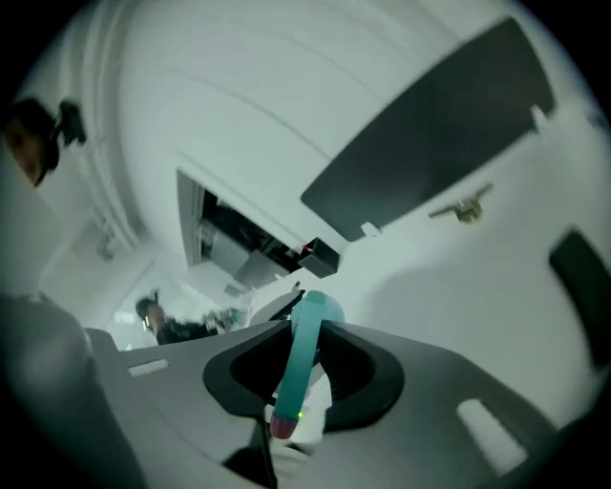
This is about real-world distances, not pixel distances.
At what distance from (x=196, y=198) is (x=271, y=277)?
0.975 m

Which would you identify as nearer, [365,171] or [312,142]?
[365,171]

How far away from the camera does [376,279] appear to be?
1.083ft

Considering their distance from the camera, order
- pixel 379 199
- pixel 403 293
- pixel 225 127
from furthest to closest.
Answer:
pixel 225 127, pixel 379 199, pixel 403 293

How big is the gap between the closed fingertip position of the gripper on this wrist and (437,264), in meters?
0.287

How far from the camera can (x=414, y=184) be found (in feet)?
0.933

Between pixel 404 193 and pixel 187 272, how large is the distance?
281.7 centimetres

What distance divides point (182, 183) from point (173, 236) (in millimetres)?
931

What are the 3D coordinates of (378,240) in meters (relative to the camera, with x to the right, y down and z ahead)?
(0.216, -0.014, 0.403)

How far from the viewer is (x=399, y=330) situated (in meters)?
0.212

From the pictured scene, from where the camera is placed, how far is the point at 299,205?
2.325 feet

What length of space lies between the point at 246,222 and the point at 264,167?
107.6 cm

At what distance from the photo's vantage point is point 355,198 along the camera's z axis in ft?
1.170

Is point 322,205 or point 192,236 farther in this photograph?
point 192,236

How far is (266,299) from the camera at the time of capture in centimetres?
86.8

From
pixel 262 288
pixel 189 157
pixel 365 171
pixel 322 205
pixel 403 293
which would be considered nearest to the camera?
pixel 403 293

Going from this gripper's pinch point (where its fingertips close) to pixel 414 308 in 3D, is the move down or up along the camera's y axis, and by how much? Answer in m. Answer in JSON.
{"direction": "down", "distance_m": 0.063}

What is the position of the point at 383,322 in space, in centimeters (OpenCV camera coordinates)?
(15.4, 15.6, 24.8)

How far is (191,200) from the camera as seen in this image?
40.55 inches

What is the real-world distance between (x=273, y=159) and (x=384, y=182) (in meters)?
0.476

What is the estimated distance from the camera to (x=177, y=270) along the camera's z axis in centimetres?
186.0

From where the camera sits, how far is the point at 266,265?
78.9 cm

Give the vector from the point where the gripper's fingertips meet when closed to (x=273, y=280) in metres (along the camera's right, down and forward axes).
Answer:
(-0.212, 0.184, 0.828)

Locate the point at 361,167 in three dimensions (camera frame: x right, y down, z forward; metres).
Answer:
(0.126, -0.177, 0.294)

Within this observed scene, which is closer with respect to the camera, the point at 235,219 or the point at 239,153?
the point at 239,153

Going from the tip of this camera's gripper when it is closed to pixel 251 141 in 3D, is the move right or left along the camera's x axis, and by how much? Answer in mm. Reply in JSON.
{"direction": "left", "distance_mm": 229}

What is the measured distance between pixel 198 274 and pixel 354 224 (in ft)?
8.581
